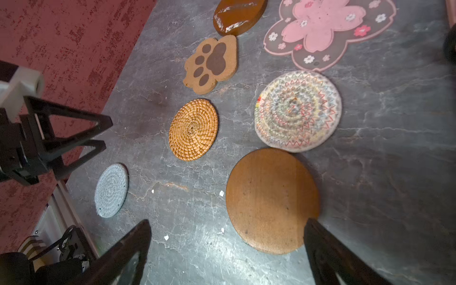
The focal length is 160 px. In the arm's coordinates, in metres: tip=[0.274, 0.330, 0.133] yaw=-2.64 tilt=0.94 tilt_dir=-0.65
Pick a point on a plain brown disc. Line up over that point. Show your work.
Plain brown disc: pixel (271, 199)
Spot straight below the gripper: (269, 217)
Error right in the image ~ 0.004 m
Error up in the image ~ 0.017 m
Image right, in the arm's axes = (cos(yaw), sin(yaw)) = (cos(-2.64), sin(-2.64)) = (-0.877, -0.481)
Image up, in the arm's axes = (-sin(yaw), cos(yaw)) = (0.481, -0.877)
Move = error right * image right + error up * image up = 0.004 * (-0.877, -0.481) + 0.017 * (0.481, -0.877) = (0.005, -0.017) m
New position = tip + move = (0.274, 0.330) + (0.005, -0.017) = (0.279, 0.313) m
Distance to move = sqrt(0.005**2 + (-0.017)**2) = 0.018 m
Lined up already (within 0.02 m)? 0.018 < 0.02, so yes
